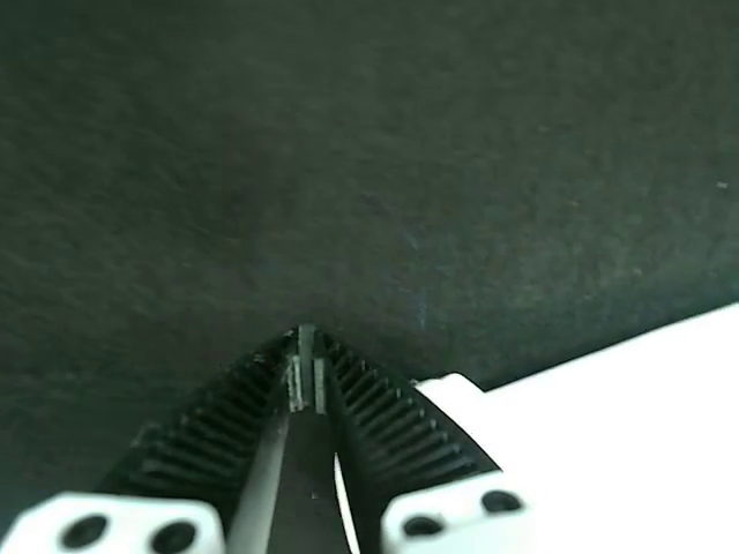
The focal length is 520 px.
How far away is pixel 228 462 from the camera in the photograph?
0.09m

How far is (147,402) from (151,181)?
64mm

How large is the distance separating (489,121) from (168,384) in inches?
4.29

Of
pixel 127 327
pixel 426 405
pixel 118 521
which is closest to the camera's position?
pixel 118 521

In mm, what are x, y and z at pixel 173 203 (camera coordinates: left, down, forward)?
(44, -16, 126)

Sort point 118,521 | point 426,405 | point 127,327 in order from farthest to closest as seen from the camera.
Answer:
point 127,327, point 426,405, point 118,521

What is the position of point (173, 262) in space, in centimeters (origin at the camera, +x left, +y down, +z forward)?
(4.6, -0.2, 13.2)

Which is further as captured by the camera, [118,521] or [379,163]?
[379,163]

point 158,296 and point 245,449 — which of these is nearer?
point 245,449

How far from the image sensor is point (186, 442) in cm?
8.9

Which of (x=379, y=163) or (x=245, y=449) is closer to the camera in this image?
(x=245, y=449)

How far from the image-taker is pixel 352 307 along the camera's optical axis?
139mm

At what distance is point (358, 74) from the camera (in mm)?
116

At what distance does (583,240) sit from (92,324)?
12.9 cm

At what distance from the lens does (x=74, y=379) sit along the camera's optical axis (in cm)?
14.5

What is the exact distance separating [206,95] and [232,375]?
0.202 ft

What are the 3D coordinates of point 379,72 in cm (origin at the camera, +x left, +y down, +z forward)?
(-0.5, -4.4, 11.6)

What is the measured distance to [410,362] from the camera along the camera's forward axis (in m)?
0.15

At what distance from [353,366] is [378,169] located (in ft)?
0.15

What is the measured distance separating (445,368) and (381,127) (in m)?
0.07

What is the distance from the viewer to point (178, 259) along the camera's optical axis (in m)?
0.13

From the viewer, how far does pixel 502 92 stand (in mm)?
119

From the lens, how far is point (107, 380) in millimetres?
146
